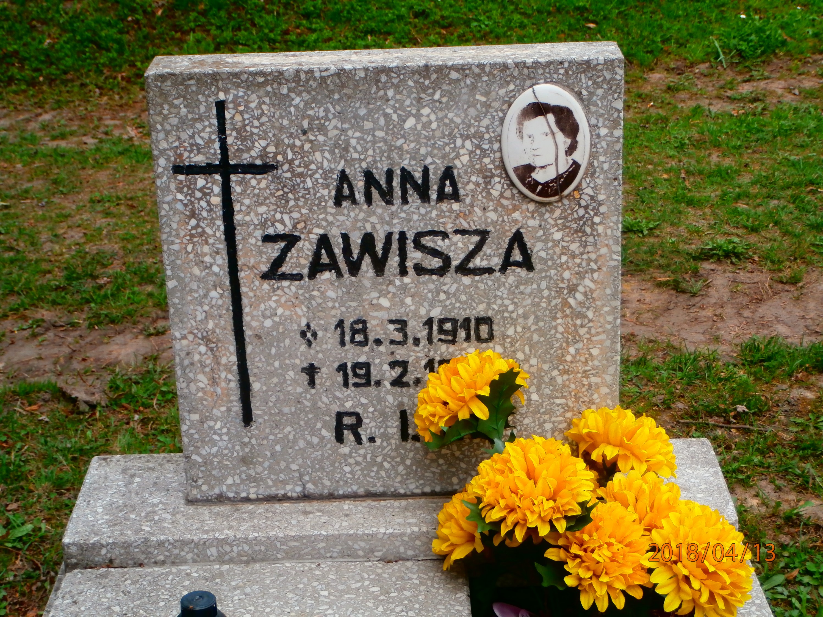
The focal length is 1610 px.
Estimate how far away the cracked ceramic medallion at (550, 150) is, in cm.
191.5
